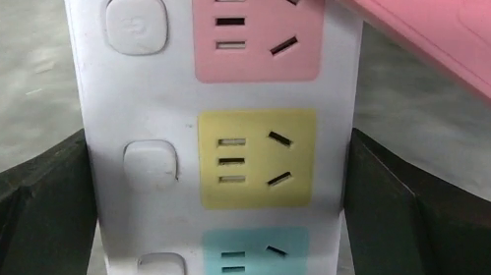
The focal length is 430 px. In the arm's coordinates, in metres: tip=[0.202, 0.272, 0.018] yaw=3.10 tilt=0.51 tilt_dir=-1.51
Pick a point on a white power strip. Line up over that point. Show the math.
White power strip: pixel (214, 45)
Going straight down, the gripper lands at: (228, 135)
Offset right in the image ≈ 0.000 m
Offset up in the image ≈ 0.040 m
Image right, in the arm's axes = (cos(yaw), sin(yaw)) = (cos(3.10), sin(3.10)) = (-0.999, 0.042)
Image up, in the arm's axes = (-sin(yaw), cos(yaw)) = (-0.042, -0.999)
Move = offset right * image right + offset up * image up = 0.000 * (-0.999, 0.042) + 0.040 * (-0.042, -0.999) = (-0.002, -0.040) m
Goal = tip + move = (0.202, 0.272) + (-0.002, -0.040) = (0.200, 0.232) m
Distance to move = sqrt((-0.002)^2 + (-0.040)^2) = 0.040 m
Lined up before the move (within 0.02 m)? 0.040 >= 0.02, so no
